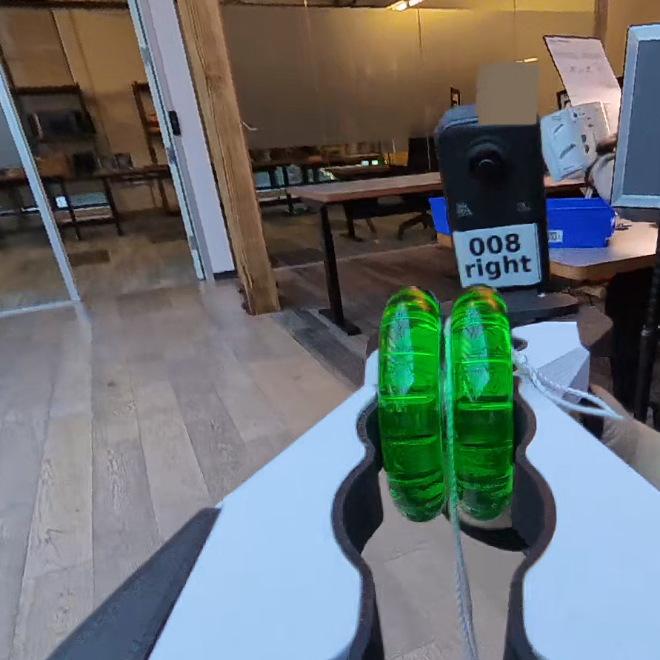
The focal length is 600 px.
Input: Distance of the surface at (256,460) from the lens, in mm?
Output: roughly 2118 mm
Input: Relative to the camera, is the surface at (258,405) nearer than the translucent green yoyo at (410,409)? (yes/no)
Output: no
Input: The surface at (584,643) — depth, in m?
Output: roughly 0.061 m
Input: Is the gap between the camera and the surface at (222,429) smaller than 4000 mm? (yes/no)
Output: yes
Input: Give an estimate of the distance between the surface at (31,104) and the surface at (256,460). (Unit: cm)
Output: roughly 474.2 cm
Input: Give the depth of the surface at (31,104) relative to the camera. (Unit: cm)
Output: roughly 583.6 cm
